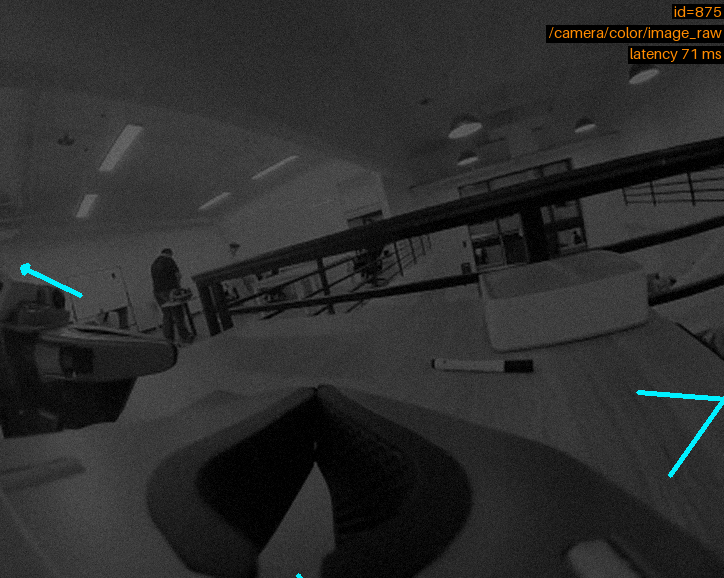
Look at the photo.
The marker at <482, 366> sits 0.37 meters from the camera.
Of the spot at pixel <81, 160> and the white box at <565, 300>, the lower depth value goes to the white box at <565, 300>.
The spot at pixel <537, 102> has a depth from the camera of 4.73 meters.
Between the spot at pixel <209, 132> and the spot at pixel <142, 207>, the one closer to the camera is the spot at pixel <209, 132>.
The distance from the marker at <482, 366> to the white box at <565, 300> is 0.16 meters.
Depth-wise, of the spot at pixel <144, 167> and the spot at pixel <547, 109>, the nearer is the spot at pixel <144, 167>.
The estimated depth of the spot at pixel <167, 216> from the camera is 5.25 meters.
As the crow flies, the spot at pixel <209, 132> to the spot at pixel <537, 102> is 6.99 meters.
